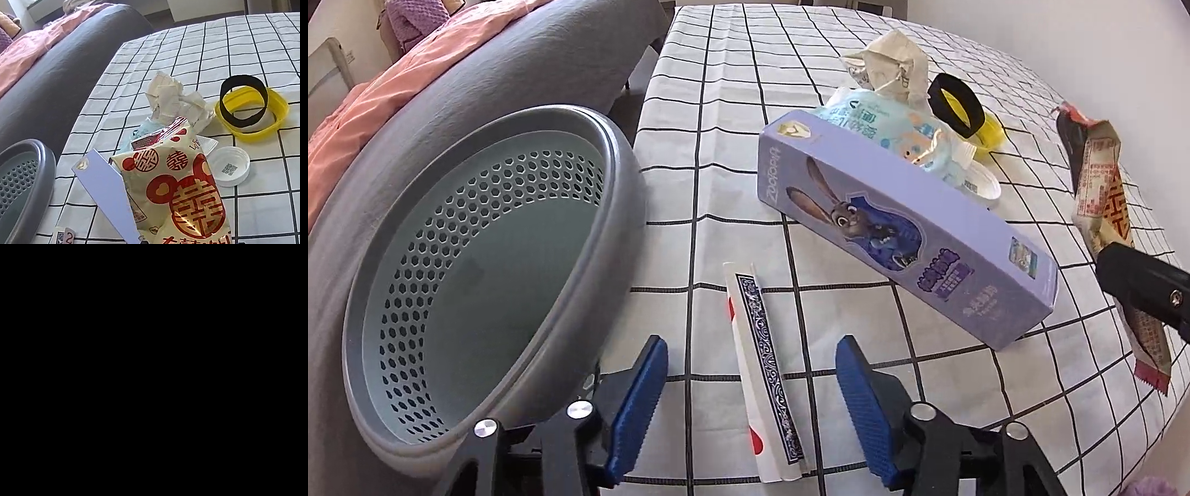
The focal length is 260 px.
The white lid near (x=230, y=167) lies at roughly 0.223 m from the camera.
The real-world distance between the white lid near (x=230, y=167) and the point at (x=13, y=31) is approximately 2.150 m.
The point at (x=210, y=0) and the point at (x=127, y=242) sit about 1.993 m from each other.
The point at (x=88, y=92) and the point at (x=210, y=0) differ in depth, and the closer of them is the point at (x=88, y=92).
Taking depth into account, the point at (x=211, y=79) and the point at (x=88, y=92) are 0.535 m apart.
The Euclidean distance from the point at (x=245, y=85) to the point at (x=117, y=225) measures 0.202 m.
Of the point at (x=13, y=31) and the point at (x=117, y=225), the camera is closer to the point at (x=117, y=225).
